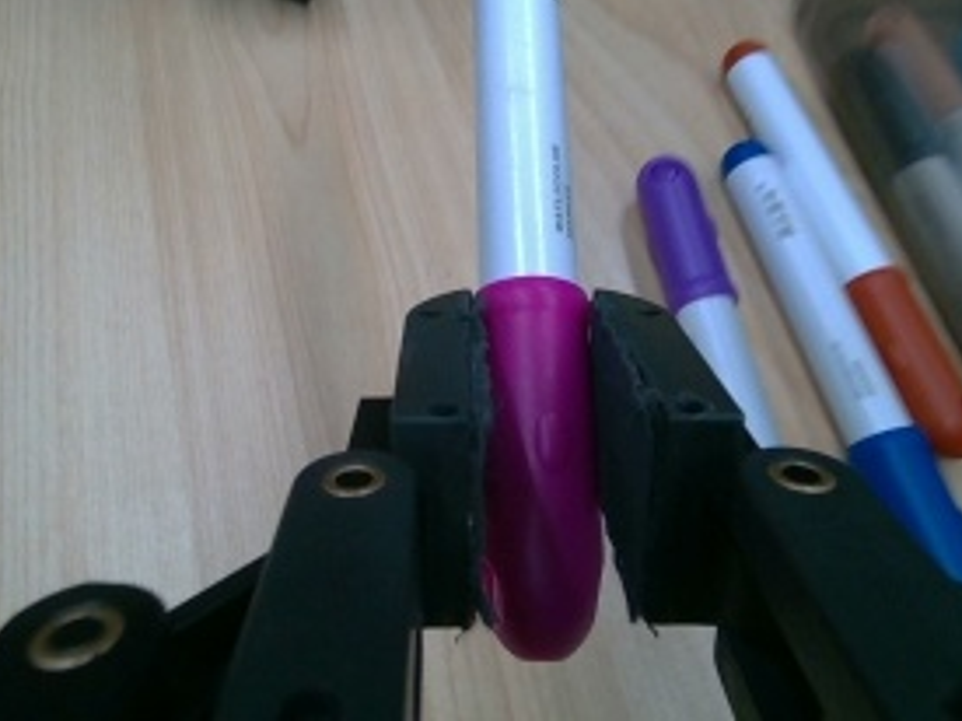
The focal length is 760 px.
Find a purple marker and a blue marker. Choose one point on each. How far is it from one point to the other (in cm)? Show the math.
Purple marker: at (701, 295), depth ≈ 18.4 cm
Blue marker: at (890, 456), depth ≈ 16.5 cm
Gap in the image plane ≈ 5.1 cm
Depth gap = 18.4 − 16.5 = 1.9 cm
Total distance = √(gap in the image plane² + depth gap²) = √(5.1² + 1.9²) = 5.4 cm
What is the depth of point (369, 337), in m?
0.188
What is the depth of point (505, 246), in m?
0.112
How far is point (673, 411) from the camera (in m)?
0.073
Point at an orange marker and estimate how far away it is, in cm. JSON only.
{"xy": [876, 285], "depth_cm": 18.8}
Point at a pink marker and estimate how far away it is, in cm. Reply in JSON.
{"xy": [540, 565], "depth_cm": 8.8}
